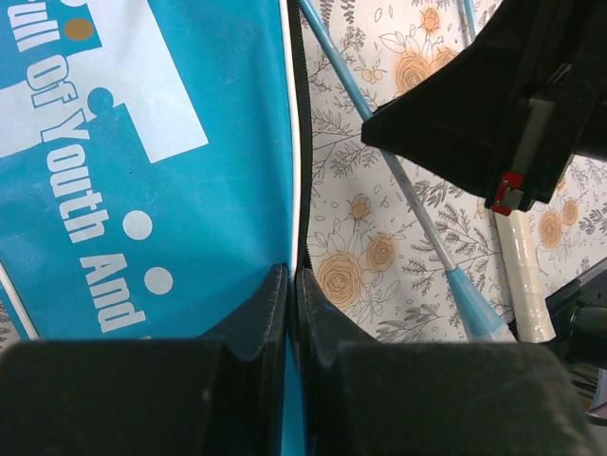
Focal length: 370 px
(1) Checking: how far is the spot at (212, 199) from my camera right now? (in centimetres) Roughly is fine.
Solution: roughly 15 centimetres
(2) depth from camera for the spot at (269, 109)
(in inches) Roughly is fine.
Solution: roughly 6 inches
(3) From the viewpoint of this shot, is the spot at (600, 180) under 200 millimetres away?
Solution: no
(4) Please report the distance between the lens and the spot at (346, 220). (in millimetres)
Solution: roughly 267 millimetres
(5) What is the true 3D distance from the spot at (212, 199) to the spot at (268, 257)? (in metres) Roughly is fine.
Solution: roughly 0.03 metres
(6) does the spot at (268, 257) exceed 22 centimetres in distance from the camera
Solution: no
